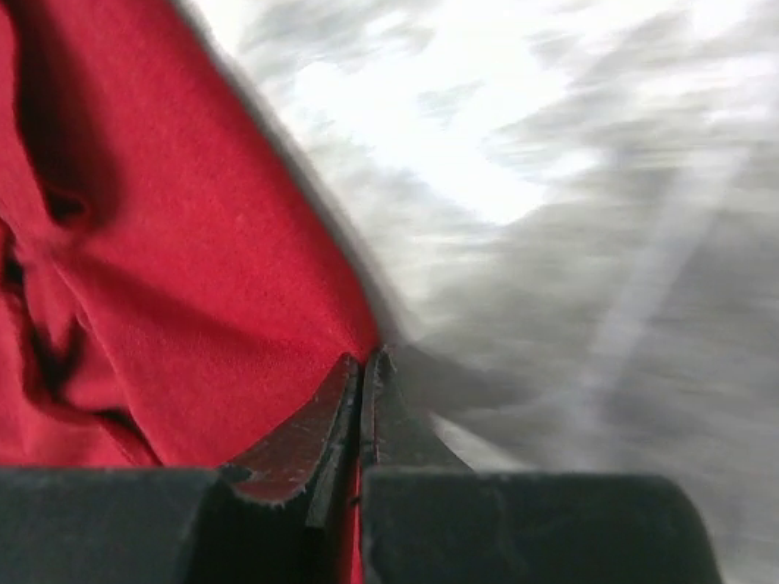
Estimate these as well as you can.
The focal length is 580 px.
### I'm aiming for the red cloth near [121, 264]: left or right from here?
left

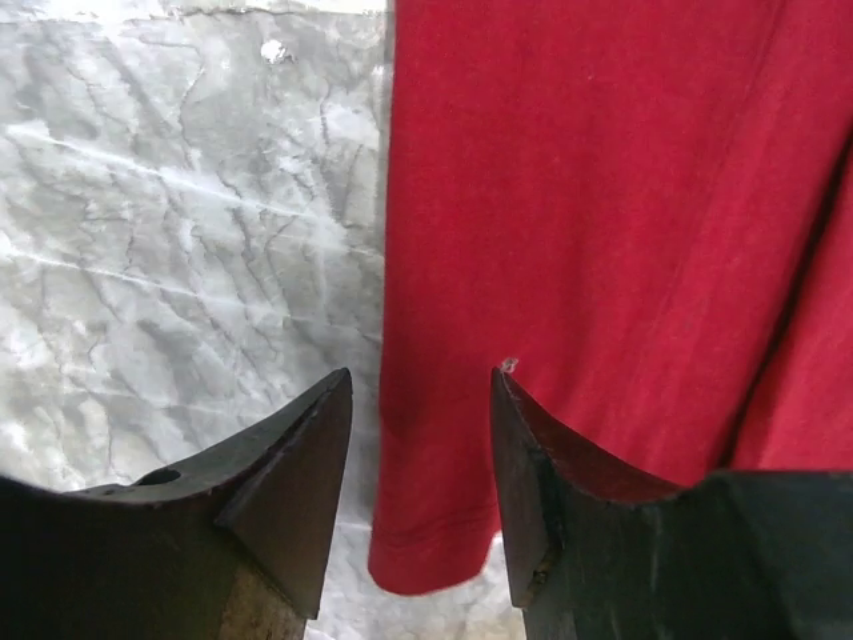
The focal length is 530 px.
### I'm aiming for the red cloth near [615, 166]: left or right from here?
right

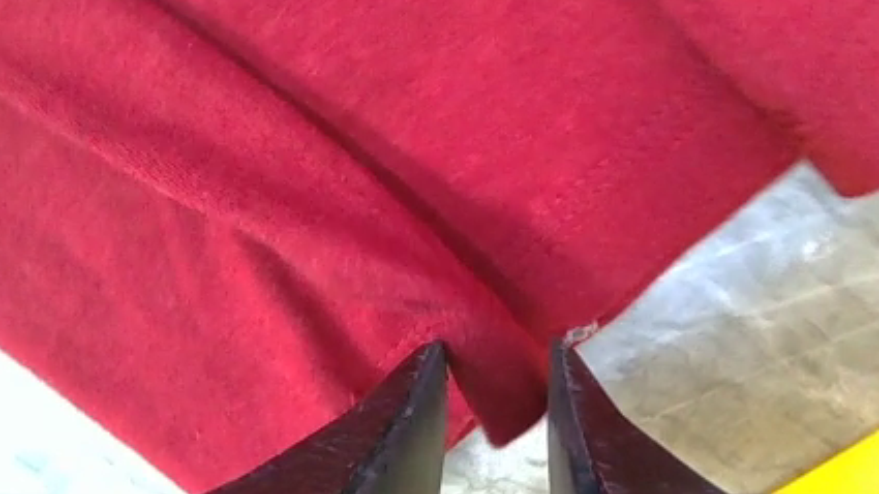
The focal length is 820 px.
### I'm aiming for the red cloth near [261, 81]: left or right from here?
left

